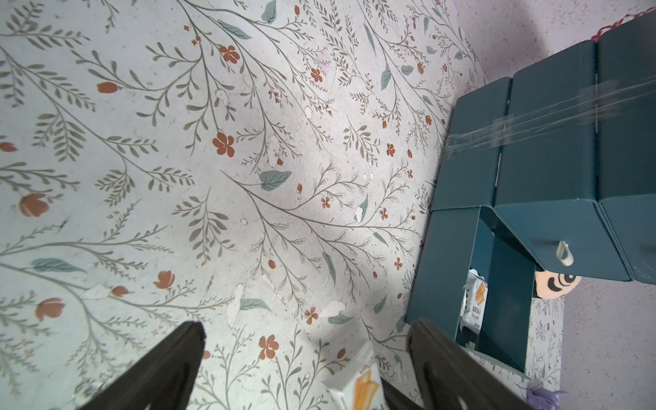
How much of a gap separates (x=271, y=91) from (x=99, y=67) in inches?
4.78

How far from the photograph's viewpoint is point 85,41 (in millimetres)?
150

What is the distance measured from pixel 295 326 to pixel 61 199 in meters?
0.184

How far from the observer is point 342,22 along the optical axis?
0.880 ft

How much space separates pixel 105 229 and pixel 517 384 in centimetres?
65.8

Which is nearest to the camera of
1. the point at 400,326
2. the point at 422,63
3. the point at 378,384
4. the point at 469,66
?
the point at 378,384

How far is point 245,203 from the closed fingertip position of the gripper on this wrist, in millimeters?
123

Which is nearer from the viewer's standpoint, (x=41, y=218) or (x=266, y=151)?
(x=41, y=218)

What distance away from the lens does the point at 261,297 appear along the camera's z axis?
192 millimetres

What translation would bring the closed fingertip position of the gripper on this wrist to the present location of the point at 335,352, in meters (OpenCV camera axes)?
(0.022, 0.084, 0.126)

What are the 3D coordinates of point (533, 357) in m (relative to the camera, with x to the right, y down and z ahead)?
(0.457, 0.298, 0.471)

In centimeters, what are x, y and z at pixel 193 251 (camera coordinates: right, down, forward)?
(-8.8, 3.3, 17.0)

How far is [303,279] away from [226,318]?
0.229ft

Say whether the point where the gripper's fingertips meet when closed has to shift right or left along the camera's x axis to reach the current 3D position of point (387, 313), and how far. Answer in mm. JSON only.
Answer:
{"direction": "right", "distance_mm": 86}

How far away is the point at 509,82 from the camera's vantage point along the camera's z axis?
315 mm

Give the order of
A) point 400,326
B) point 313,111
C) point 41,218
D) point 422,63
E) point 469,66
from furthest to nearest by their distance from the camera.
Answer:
1. point 469,66
2. point 422,63
3. point 400,326
4. point 313,111
5. point 41,218

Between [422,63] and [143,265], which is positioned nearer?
[143,265]

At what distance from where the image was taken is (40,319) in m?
0.129

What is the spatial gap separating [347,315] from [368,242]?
0.075 metres

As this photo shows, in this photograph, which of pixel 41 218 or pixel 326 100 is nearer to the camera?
pixel 41 218

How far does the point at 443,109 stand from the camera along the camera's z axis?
0.368 metres

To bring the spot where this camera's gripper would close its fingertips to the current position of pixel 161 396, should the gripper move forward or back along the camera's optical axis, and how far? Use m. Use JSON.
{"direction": "back", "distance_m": 0.022}

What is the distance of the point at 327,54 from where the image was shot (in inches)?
9.94

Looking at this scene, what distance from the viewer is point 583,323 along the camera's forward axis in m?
0.598

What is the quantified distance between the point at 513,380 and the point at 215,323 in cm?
54.8

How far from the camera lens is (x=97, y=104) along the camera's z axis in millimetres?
150

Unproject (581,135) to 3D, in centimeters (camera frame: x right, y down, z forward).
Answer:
(25.9, -6.1, 22.0)
